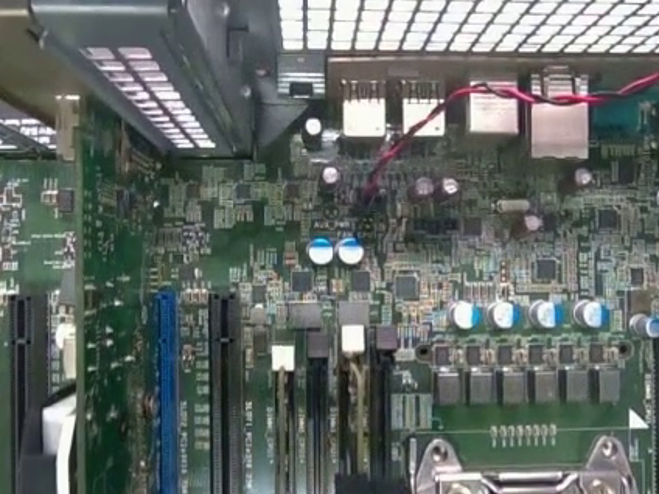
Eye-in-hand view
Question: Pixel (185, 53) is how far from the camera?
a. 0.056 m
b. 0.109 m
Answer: b

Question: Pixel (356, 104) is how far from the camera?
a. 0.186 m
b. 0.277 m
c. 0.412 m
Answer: a

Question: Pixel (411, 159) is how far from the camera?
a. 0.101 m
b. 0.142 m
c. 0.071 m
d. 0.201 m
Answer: d

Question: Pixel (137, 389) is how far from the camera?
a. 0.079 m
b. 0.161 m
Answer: b

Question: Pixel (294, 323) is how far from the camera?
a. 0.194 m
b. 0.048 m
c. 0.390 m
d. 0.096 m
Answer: a

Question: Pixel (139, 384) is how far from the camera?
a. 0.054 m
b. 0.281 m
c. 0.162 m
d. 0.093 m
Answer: c

